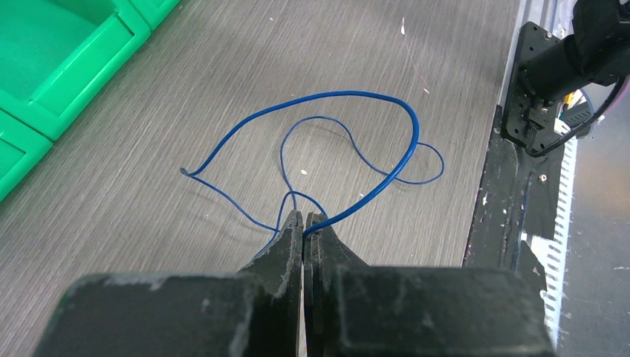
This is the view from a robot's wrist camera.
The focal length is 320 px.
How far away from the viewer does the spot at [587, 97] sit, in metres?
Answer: ~0.457m
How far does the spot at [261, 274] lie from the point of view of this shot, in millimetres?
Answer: ~78mm
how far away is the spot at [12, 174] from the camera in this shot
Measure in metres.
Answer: ~0.217m
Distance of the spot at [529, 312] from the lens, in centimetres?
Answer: ~3.2cm
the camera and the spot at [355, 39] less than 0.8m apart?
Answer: Yes
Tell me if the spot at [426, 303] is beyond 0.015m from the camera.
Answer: Yes
